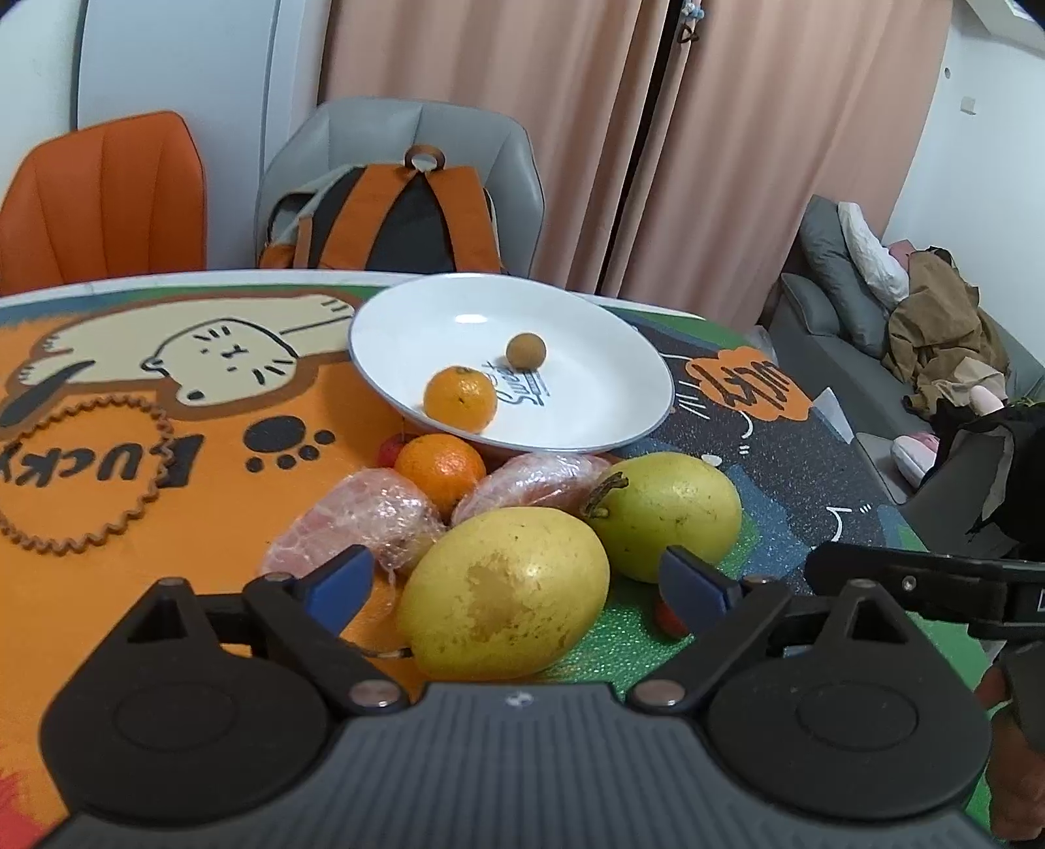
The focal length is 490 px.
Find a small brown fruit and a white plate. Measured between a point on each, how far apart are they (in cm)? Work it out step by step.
Small brown fruit: at (526, 350), depth ≈ 32.4 cm
White plate: at (646, 391), depth ≈ 30.4 cm
Gap across the image ≈ 8.2 cm
Depth gap = 32.4 - 30.4 = 2.0 cm
Distance = √(gap across the image² + depth gap²) = √(8.2² + 2.0²) = 8.4 cm
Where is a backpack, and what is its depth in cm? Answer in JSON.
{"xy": [405, 215], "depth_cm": 62.9}
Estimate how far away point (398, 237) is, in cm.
61.7
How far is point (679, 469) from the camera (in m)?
0.199
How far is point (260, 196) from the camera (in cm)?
63.1
